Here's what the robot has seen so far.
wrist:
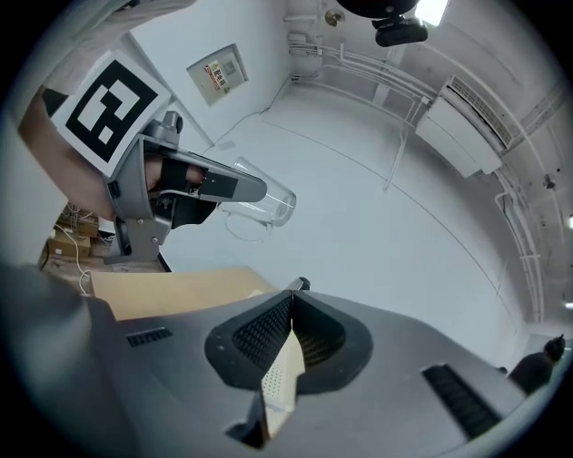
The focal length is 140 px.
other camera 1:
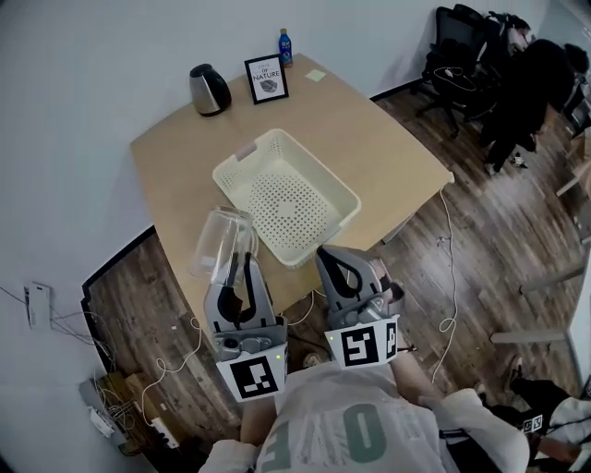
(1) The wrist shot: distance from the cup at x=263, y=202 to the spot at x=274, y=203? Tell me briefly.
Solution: ~2 centimeters
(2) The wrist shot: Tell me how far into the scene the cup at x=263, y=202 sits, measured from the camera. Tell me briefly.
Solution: 18 centimeters from the camera.
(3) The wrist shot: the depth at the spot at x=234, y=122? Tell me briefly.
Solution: About 129 centimeters.
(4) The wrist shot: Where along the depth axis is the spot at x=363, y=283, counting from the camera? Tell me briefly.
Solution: Looks like 92 centimeters.
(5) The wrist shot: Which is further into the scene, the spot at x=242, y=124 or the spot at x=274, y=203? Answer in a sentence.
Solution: The spot at x=242, y=124, it's more distant.
